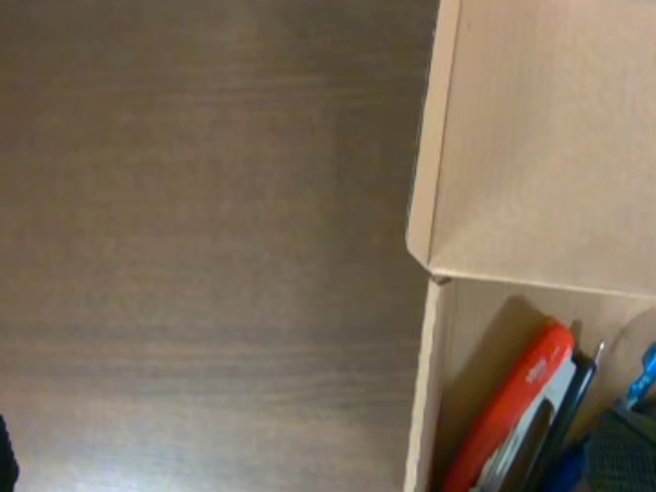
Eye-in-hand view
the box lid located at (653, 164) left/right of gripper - right
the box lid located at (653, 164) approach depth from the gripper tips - 125mm
